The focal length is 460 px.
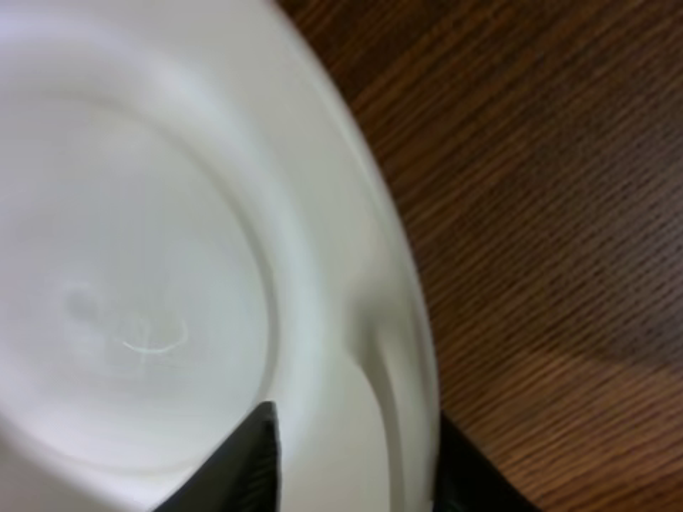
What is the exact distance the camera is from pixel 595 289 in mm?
108

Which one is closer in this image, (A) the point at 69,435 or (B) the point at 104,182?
(B) the point at 104,182

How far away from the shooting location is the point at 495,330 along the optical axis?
4.58 inches

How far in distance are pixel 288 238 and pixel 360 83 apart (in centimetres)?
4.3

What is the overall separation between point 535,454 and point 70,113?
157 millimetres

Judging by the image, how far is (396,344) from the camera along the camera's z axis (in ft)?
0.407

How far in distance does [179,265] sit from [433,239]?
0.233 feet

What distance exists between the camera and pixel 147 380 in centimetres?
14.4

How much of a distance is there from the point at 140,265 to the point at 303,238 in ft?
0.164

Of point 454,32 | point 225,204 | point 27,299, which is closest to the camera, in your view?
point 454,32

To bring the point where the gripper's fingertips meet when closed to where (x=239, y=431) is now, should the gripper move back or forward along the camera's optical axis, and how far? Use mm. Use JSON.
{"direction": "back", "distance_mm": 17}

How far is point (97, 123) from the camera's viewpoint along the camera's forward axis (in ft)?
0.415

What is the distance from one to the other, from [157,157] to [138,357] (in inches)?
2.43

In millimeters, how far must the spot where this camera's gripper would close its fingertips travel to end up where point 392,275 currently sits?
40

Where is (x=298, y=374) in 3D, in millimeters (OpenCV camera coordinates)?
(-12, 34, 134)

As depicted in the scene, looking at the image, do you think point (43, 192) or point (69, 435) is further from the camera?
point (69, 435)

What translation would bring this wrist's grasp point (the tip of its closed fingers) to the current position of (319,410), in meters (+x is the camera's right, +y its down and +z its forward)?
(-0.009, 0.011, 0.040)

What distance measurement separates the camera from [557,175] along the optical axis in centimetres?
10.4

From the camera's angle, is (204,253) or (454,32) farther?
(204,253)

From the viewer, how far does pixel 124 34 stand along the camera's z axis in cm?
11.7

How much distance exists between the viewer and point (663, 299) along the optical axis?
0.347ft

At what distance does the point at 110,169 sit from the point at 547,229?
11.6cm

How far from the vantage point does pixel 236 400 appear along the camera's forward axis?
140 millimetres

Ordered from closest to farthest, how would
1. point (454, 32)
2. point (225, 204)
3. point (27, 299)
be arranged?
1. point (454, 32)
2. point (225, 204)
3. point (27, 299)

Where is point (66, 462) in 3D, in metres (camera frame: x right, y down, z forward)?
(-0.095, 0.072, 0.162)

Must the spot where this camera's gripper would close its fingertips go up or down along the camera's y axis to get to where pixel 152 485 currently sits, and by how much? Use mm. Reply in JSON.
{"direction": "down", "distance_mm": 42}

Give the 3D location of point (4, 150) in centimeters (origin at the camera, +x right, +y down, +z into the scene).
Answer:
(-9.7, -3.0, 13.5)
